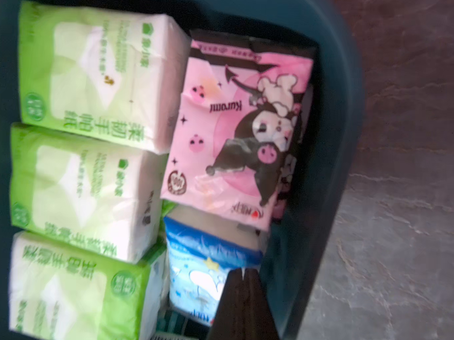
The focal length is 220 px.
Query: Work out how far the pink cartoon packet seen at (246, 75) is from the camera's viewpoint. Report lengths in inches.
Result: around 3 in
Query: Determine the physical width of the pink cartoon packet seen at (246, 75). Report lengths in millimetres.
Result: around 47 mm
